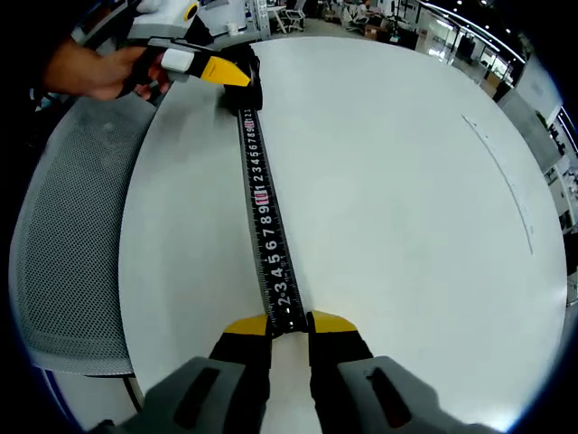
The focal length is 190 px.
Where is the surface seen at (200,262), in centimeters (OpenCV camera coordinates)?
(-7.6, 3.2, 14.4)

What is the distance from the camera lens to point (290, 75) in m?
0.245

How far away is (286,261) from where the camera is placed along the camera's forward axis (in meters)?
0.124

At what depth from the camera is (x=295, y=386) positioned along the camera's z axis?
4.13 inches

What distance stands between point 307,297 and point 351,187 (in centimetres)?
9.9

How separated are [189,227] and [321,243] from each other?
0.117m

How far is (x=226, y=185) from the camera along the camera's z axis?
0.553 ft

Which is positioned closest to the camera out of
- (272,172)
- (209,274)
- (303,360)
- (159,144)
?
(303,360)

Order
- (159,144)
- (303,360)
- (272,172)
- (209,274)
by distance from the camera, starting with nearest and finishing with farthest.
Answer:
1. (303,360)
2. (209,274)
3. (272,172)
4. (159,144)

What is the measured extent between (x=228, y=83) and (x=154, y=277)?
0.653 feet

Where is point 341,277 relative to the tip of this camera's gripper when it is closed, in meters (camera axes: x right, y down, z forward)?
(0.033, -0.023, 0.009)

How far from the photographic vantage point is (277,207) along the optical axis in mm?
147

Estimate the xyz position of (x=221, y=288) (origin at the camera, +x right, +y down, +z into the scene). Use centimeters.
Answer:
(-5.4, 5.0, 13.5)

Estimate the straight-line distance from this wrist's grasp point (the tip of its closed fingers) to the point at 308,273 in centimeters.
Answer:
2.9

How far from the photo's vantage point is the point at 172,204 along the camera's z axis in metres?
0.166

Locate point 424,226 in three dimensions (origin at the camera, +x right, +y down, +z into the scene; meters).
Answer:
(0.120, 0.002, 0.144)

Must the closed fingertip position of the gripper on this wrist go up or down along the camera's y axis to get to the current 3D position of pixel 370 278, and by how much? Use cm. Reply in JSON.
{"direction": "up", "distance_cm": 2.1}

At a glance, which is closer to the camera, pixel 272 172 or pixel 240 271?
pixel 240 271

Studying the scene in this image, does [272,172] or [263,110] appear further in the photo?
[263,110]

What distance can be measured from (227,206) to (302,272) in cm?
8.6

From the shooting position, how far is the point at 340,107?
20.5 cm

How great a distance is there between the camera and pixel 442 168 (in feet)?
0.547

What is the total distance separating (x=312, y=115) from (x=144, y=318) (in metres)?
0.284

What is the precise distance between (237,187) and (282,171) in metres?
0.043

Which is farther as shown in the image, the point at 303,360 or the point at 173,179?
the point at 173,179

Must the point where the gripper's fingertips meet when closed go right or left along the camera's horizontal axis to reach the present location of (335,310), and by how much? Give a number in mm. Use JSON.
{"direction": "right", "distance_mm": 27}

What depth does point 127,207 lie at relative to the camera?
171mm
